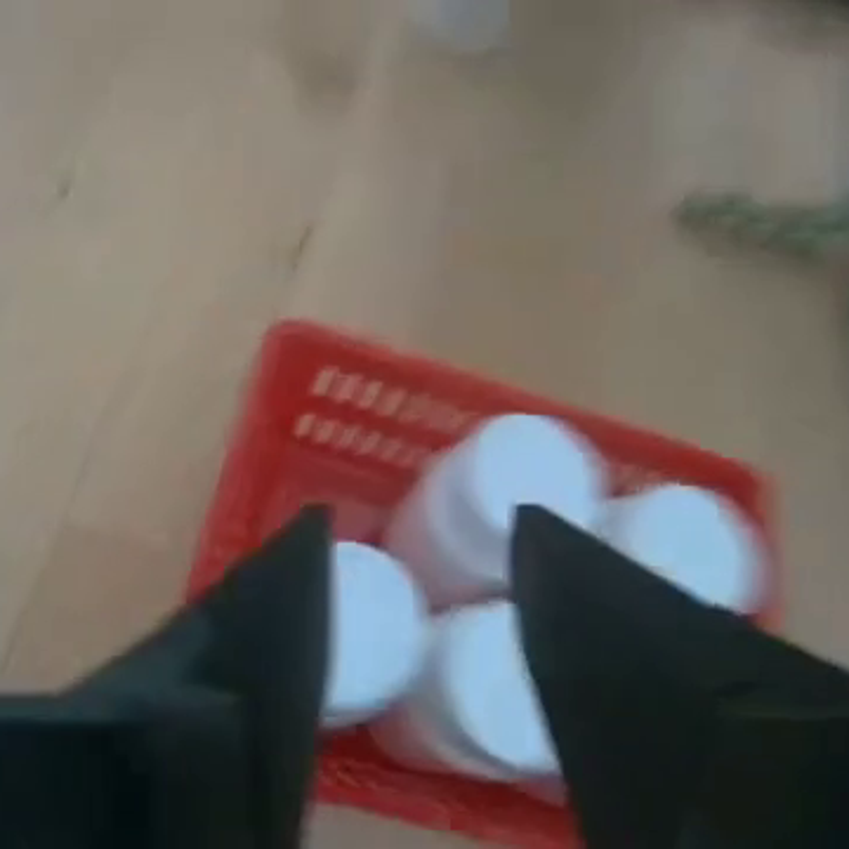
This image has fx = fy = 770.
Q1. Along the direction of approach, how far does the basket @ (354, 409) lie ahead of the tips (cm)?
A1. 12.0 cm

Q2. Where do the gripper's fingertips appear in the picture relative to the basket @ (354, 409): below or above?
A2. below

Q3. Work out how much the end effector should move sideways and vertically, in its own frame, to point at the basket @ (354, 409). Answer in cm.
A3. left: 0.5 cm and down: 2.1 cm

